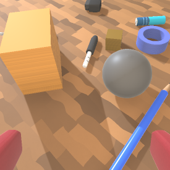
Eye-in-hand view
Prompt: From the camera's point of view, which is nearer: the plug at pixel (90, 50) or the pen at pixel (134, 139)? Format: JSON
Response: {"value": "pen"}

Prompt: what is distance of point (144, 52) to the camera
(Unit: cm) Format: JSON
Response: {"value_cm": 25.6}

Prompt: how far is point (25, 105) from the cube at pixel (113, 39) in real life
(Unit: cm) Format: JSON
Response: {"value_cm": 15.2}

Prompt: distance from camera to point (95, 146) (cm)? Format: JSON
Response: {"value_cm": 17.8}

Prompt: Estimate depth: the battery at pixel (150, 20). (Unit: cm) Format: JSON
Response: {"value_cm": 28.8}

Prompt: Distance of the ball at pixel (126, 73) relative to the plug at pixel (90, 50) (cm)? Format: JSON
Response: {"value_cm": 9.8}

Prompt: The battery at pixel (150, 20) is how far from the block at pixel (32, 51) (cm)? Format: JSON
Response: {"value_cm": 21.8}

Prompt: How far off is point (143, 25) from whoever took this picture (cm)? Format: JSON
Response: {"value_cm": 29.9}

